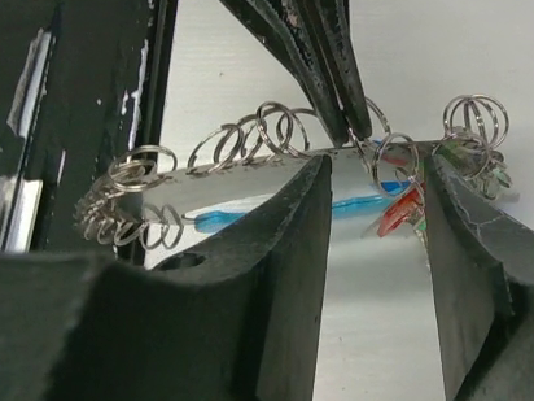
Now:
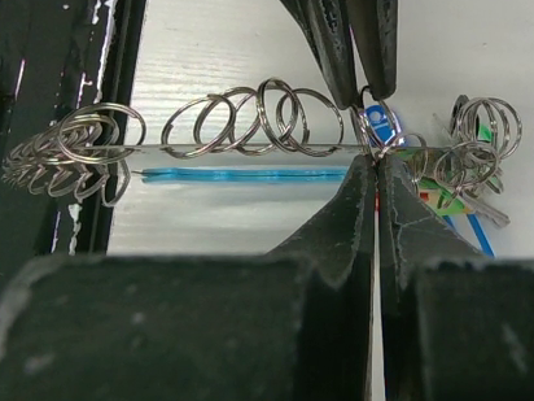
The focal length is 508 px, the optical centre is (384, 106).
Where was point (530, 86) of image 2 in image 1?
[518, 130]
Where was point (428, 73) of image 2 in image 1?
[420, 127]
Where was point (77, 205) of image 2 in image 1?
hidden
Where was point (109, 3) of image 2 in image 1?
[135, 94]
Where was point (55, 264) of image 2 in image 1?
on the gripper
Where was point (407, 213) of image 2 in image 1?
on the gripper
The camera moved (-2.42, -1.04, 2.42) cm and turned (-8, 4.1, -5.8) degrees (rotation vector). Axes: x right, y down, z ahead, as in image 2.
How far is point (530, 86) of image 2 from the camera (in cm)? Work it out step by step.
Match in image 1: (518, 130)
Lens distortion: small
Corrected for the turn = (518, 130) rotated by (8, -4.1, 5.8) degrees = (480, 71)
Shift in x = 480 - 530 = -50 px
Pixels from centre = 480 - 384 = 96 px
Depth = (focal length * move right - pixels from centre * move ahead) / shift = (508 * (-2.42) - 96 * 2.42) / (-50) = (-1229.36 - 232.32) / (-50) = -1461.68 / (-50) = 29.2 cm
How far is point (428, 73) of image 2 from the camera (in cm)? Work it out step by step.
Match in image 1: (420, 127)
Lens distortion: small
Corrected for the turn = (420, 127) rotated by (8, -4.1, 5.8) degrees = (385, 58)
Shift in x = 385 - 428 = -43 px
Pixels from centre = 385 - 384 = 1 px
Depth = (focal length * move right - pixels from centre * move ahead) / shift = (508 * (-2.42) - 1 * 2.42) / (-43) = (-1229.36 - 2.42) / (-43) = -1231.78 / (-43) = 28.6 cm
